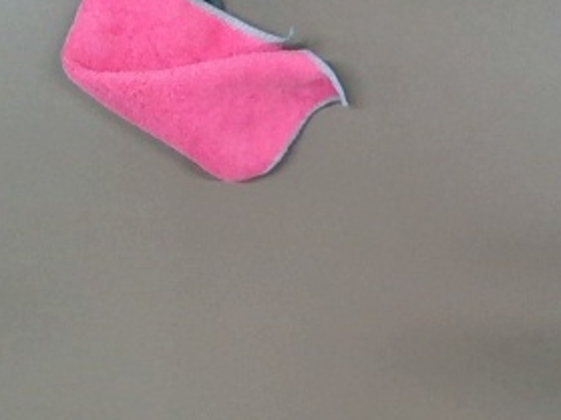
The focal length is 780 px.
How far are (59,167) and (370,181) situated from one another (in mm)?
229

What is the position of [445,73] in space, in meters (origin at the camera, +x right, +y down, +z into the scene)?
(0.119, -0.099, 0.552)

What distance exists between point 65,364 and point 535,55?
423 millimetres

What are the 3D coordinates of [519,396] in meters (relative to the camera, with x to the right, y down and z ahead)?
(0.187, 0.146, 0.598)

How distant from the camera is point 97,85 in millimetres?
536

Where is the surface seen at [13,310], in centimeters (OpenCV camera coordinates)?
(-20.2, 7.6, 60.7)

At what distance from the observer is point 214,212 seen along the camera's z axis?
58.3 cm

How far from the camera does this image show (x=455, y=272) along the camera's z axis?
581mm

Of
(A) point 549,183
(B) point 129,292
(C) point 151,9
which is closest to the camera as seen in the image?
(C) point 151,9

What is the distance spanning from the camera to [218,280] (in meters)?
0.59

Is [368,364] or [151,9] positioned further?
[368,364]

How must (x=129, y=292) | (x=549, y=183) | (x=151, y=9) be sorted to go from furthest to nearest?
(x=129, y=292) → (x=549, y=183) → (x=151, y=9)

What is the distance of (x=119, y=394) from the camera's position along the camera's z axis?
0.62 metres

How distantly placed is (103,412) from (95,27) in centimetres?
29.6

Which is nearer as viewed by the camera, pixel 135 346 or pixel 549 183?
pixel 549 183

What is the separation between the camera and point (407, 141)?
1.850 ft

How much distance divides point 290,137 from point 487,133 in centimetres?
14.4

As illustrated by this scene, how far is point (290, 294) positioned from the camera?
59.2 centimetres

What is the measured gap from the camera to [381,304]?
59.0 cm

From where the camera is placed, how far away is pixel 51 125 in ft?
1.90

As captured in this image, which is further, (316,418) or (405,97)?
(316,418)

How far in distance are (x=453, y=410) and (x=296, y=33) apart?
0.31m

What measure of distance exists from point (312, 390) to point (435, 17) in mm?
297
